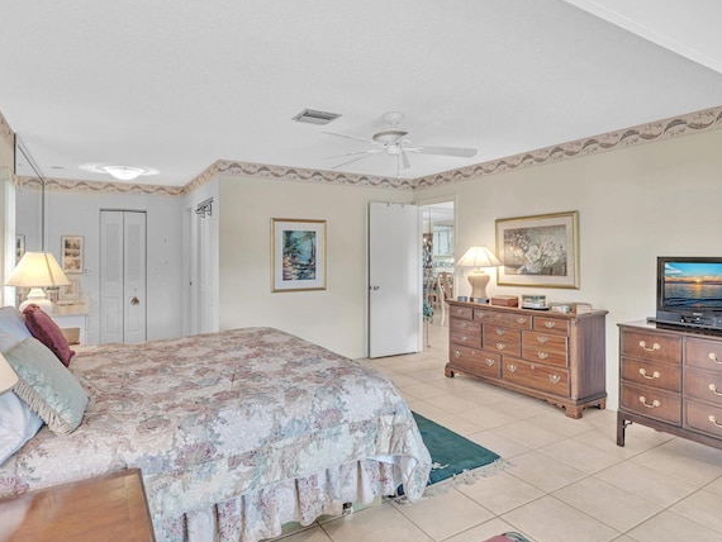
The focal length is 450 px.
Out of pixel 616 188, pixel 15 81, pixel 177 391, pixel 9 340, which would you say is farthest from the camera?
pixel 616 188

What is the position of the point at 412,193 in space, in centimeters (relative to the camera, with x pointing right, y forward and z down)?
(72, 626, -110)

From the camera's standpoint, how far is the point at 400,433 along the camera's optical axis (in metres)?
2.34

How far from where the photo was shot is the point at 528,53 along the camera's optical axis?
2.33m

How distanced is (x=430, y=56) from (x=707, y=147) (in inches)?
95.3

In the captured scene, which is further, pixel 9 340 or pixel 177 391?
pixel 177 391

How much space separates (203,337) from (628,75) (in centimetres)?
338

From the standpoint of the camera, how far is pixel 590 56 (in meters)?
2.37

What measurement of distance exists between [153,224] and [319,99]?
4.50 m

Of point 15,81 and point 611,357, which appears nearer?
point 15,81

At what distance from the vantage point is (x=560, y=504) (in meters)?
2.52

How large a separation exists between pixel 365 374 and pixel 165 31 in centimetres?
199

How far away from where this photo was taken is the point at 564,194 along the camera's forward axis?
4322 millimetres

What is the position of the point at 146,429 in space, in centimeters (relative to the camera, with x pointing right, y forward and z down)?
(-86, 177, 64)

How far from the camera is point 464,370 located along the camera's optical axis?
4900mm

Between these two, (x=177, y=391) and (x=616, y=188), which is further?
(x=616, y=188)

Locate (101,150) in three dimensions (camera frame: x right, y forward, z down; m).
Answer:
(-2.54, 4.31, -1.19)

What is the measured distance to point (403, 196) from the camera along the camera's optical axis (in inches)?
243

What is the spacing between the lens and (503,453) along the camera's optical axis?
3146 mm

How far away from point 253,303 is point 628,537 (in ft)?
13.0

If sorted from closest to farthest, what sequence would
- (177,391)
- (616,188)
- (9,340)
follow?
(9,340), (177,391), (616,188)

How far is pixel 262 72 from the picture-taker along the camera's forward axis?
255cm

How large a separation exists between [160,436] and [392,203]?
4.67 meters
